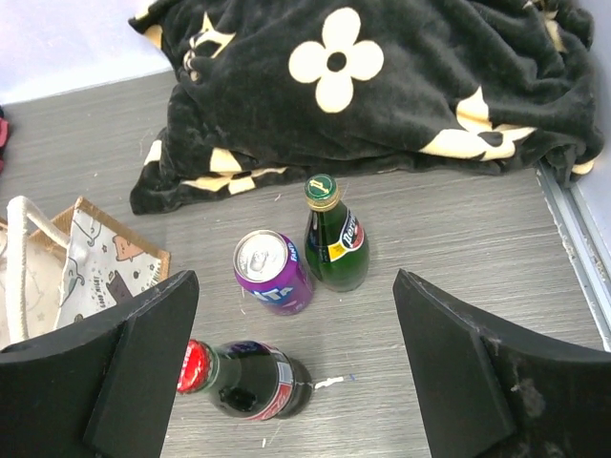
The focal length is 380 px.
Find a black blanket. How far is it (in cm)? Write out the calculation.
Location: (293, 90)
Edges: (168, 106), (594, 104)
Size in pixels = sqrt((594 - 168)^2 + (106 - 104)^2) = 426 px
Real size ≈ 51.4 cm
Distance from the camera = focal length * real size / size in pixels = 380 * 51.4 / 426 = 45.8 cm
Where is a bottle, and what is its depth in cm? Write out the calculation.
Location: (336, 238)
Edges: (305, 233), (365, 233)
Size in pixels = 365 - 305 = 60 px
Real size ≈ 5.7 cm
Distance from the camera = focal length * real size / size in pixels = 380 * 5.7 / 60 = 36.1 cm
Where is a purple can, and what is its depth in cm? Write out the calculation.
Location: (268, 267)
Edges: (252, 294), (296, 250)
Size in pixels = sqrt((296 - 252)^2 + (294 - 250)^2) = 62 px
Real size ≈ 5.9 cm
Distance from the camera = focal length * real size / size in pixels = 380 * 5.9 / 62 = 36.2 cm
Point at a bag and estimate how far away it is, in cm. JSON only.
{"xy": [83, 262], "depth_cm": 36.6}
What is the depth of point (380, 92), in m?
0.422
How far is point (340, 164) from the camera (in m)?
0.496
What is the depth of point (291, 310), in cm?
42.3
